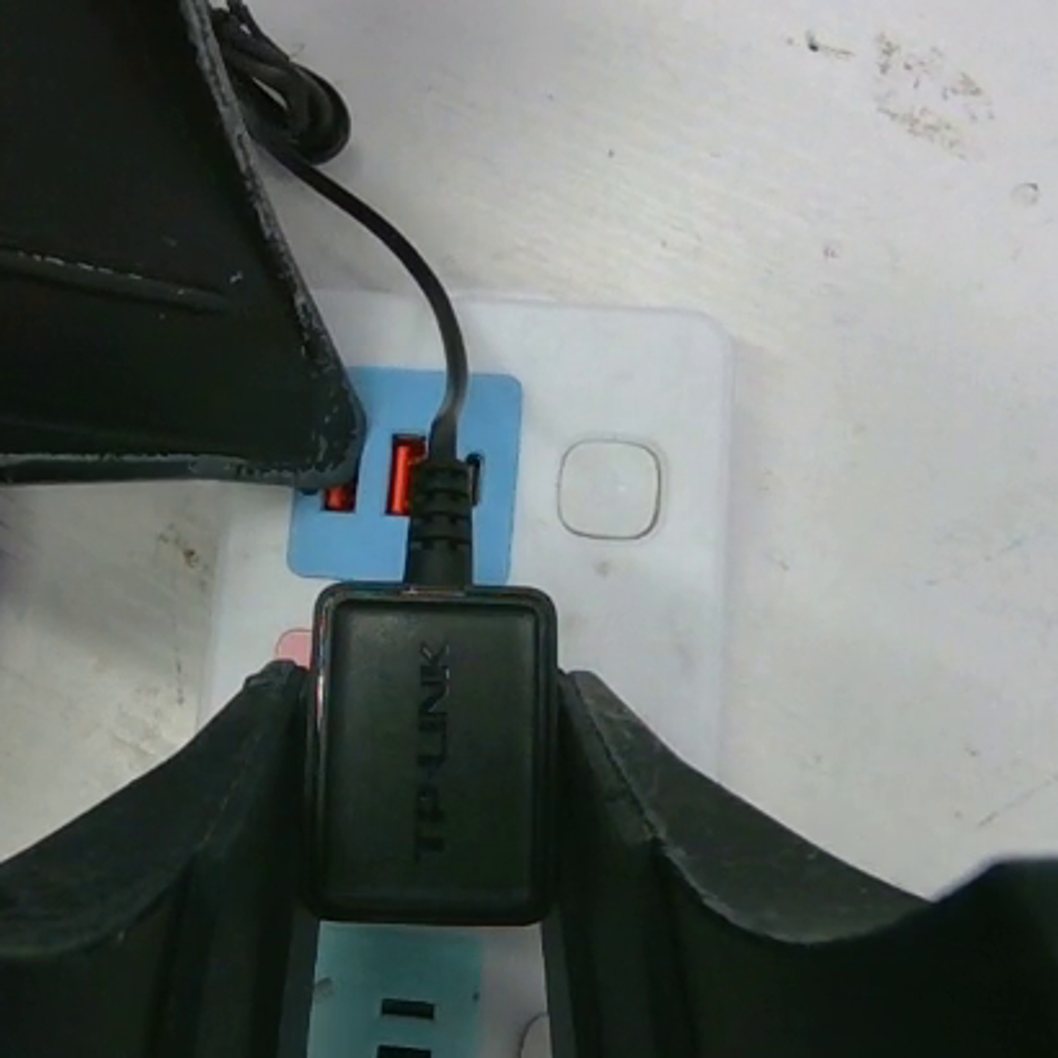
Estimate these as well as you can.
Calling sorted(objects, key=lambda o: o.y) on pixel coordinates with y pointing down, which is first, the white power strip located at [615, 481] or the black plug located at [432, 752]?
The white power strip.

Horizontally in the camera view, the space between the black plug and the white power strip lies on which side of the black plug, left or right?
Right.

Moving your eyes downward from the top of the picture, which do you hit first: the white power strip or the black plug?
The white power strip.

If the camera were pointing due south, would the black plug be east or west of the white power strip?
East.

